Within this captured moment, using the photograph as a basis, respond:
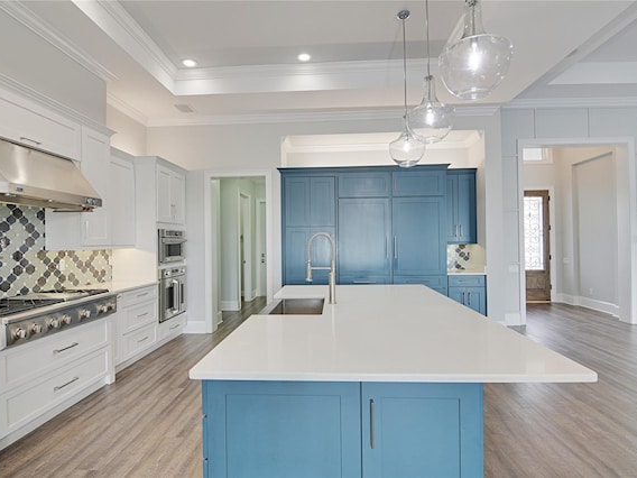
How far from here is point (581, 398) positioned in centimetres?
307

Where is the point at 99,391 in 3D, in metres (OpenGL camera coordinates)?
(-1.97, -1.36, -3.26)

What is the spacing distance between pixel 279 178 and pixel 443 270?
8.79 feet

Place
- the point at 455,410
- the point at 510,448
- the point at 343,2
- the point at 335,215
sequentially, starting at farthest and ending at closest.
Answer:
the point at 335,215 → the point at 343,2 → the point at 510,448 → the point at 455,410

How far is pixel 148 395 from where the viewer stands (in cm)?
317

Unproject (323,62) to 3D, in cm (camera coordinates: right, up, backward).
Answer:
(6, 210, -436)

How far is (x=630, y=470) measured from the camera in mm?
2097

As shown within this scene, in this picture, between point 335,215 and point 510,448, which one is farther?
point 335,215

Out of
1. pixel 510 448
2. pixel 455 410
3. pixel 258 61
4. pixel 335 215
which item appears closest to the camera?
pixel 455 410

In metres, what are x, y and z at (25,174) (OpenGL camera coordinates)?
(-2.08, 0.46, -2.57)

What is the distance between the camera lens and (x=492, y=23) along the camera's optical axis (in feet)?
10.3

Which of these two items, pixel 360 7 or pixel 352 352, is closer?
pixel 352 352

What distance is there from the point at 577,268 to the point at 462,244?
10.3ft

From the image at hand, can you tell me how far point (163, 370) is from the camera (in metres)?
3.78

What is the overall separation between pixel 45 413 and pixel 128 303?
4.37ft

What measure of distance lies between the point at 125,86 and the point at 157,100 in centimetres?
48

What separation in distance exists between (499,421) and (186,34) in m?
4.44

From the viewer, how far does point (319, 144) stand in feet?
19.6

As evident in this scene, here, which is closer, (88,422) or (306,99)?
(88,422)

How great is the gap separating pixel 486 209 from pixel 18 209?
5.39 metres

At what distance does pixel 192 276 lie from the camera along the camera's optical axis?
214 inches

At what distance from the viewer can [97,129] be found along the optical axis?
11.7 ft

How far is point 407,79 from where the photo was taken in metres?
4.36
